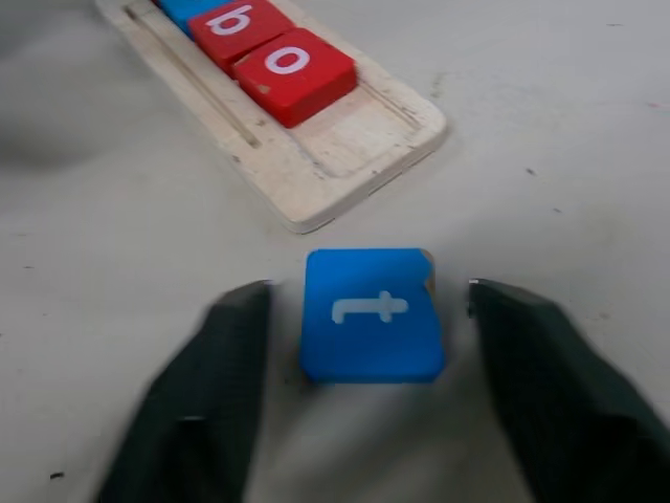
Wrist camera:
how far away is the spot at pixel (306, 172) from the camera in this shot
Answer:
around 12.2 centimeters
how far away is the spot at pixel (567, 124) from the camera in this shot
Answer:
around 12.6 centimeters
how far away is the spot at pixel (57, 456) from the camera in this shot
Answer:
around 9.2 centimeters
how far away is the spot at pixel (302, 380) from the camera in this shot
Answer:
around 9.5 centimeters
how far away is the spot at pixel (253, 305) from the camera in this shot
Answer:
around 9.5 centimeters
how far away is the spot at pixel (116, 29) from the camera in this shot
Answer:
around 16.9 centimeters
